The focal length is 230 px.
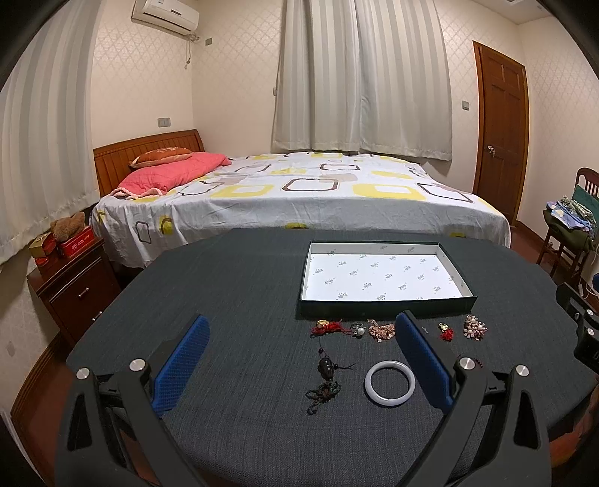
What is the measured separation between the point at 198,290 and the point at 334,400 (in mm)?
350

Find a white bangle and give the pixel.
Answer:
[390, 383]

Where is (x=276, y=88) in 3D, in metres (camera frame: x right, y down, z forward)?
(-0.247, -1.521, 1.749)

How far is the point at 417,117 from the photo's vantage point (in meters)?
1.59

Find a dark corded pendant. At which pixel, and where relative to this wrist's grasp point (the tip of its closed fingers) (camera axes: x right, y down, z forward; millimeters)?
(326, 378), offset (32, 133, 138)

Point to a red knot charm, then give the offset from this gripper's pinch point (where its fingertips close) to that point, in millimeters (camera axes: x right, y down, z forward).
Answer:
(330,328), offset (43, 85, 211)

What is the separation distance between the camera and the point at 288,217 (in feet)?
2.50

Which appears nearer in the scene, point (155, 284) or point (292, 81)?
point (155, 284)

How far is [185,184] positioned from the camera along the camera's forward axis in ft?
3.82

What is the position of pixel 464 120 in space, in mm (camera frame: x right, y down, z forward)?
(1577, -1275, 1532)

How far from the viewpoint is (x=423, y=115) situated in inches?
61.93

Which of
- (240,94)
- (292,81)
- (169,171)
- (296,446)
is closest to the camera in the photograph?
(296,446)

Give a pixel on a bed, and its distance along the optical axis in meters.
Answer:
(300,195), 0.779 meters

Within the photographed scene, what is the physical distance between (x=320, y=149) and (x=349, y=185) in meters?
1.21

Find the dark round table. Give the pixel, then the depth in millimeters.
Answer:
[232, 292], 441 millimeters

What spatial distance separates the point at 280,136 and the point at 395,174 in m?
1.27

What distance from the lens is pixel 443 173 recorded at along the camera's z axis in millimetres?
1846

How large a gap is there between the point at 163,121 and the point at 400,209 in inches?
81.33

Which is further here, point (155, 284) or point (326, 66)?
point (326, 66)

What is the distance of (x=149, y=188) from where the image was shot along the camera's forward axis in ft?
3.39

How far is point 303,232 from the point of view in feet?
2.27

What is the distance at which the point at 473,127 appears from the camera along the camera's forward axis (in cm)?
154.5

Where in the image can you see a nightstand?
[71, 285]
